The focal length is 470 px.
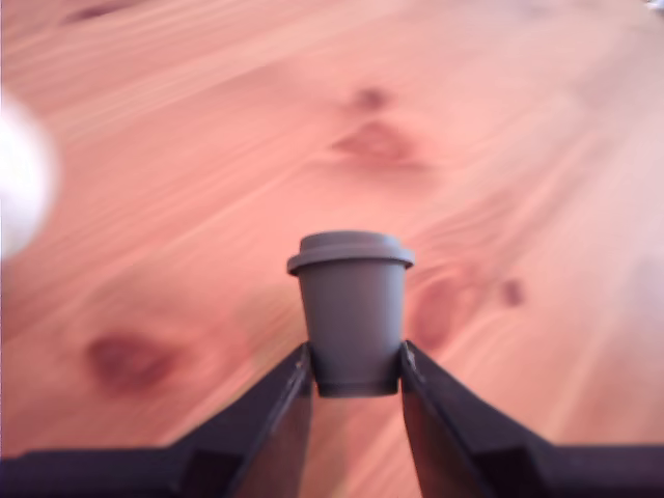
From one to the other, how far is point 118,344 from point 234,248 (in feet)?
0.152

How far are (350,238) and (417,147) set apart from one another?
11.5cm

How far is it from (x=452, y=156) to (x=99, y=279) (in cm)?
15.9

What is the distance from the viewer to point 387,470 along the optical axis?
0.482ft

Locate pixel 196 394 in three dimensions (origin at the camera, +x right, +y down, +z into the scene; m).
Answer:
(-0.040, 0.041, 0.135)

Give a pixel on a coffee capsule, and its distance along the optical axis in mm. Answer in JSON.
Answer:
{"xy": [352, 312], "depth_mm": 113}

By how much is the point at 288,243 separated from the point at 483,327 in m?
0.084

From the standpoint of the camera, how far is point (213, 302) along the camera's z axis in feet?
0.487

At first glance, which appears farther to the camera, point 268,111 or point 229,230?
point 268,111

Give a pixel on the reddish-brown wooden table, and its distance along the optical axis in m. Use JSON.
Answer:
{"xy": [209, 125], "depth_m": 0.176}

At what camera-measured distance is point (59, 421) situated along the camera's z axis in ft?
0.395

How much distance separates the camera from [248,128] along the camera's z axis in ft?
0.598

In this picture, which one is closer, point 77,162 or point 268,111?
point 77,162

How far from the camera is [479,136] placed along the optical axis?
23.4 cm

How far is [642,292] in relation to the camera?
9.10 inches

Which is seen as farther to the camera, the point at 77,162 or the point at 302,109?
the point at 302,109

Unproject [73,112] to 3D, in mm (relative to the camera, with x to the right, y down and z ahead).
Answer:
(-88, -47, 158)

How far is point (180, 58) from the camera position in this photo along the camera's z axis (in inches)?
7.24

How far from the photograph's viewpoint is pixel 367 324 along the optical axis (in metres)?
0.113
